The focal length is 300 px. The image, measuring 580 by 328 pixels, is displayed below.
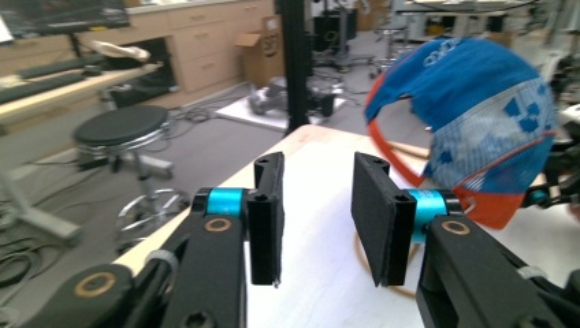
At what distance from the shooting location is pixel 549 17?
1487 millimetres

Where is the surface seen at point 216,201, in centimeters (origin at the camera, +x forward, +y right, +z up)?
(8.3, -2.0, -1.1)

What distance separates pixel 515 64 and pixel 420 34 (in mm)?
4565

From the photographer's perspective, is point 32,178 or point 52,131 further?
point 32,178

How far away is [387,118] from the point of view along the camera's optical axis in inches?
88.09

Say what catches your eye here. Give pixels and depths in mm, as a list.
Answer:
- black stool (118, 126): 1005 mm

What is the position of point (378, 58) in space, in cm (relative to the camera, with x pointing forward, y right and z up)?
(352.1, 104.7, 126.0)

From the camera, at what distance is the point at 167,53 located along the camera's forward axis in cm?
253.6

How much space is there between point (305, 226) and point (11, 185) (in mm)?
1608

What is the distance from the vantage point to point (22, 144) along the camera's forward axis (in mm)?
1397

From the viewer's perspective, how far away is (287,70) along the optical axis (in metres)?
1.389

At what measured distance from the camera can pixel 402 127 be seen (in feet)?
6.850

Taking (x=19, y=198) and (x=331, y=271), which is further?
(x=19, y=198)

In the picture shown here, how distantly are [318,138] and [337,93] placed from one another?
2099 millimetres

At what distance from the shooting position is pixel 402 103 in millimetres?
2481

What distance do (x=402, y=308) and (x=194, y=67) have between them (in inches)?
112.55

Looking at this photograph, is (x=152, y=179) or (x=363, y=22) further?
(x=363, y=22)

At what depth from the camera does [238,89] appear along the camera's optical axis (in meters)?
3.072
